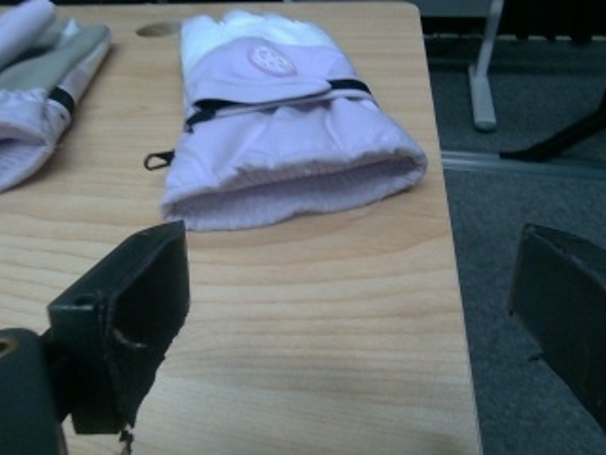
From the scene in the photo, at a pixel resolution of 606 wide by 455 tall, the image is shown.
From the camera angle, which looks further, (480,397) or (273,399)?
(480,397)

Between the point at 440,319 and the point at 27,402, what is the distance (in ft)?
0.415

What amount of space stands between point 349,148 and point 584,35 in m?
2.410

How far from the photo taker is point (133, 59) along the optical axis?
0.349m

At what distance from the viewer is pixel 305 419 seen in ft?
0.399

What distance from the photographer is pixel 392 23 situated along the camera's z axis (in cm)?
38.4

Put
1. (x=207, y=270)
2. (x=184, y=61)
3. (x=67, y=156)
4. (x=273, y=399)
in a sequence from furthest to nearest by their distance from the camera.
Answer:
1. (x=184, y=61)
2. (x=67, y=156)
3. (x=207, y=270)
4. (x=273, y=399)

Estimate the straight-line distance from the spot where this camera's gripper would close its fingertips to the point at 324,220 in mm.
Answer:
75

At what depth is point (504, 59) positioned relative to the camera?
6.005ft

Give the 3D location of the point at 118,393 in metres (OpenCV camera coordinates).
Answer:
(-0.029, 0.026, 0.066)

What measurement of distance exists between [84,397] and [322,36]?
0.889 feet

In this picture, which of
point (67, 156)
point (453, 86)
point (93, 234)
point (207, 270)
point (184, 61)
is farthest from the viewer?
point (453, 86)

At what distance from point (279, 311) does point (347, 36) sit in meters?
0.296

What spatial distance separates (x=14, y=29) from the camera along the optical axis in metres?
0.289

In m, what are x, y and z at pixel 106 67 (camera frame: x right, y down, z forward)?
(-0.162, -0.132, 0.340)

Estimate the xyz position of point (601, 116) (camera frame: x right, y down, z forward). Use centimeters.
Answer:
(80.5, -29.9, 109.2)

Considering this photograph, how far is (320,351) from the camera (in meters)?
0.138

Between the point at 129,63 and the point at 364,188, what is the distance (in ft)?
0.858

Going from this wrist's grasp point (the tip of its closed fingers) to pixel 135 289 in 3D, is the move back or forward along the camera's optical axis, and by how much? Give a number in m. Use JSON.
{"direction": "back", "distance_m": 0.043}

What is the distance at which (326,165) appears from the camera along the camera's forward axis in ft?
0.566

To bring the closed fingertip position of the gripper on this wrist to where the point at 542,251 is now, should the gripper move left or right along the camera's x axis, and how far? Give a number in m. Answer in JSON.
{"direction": "right", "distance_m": 0.037}

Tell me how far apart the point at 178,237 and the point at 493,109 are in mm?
1654

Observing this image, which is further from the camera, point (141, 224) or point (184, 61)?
point (184, 61)

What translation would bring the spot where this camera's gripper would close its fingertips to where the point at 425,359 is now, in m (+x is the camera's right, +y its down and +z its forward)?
(0.030, 0.037, 0.022)

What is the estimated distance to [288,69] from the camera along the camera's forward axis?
24.5 centimetres

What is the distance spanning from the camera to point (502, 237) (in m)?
1.030

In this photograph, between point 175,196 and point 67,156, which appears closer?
point 175,196
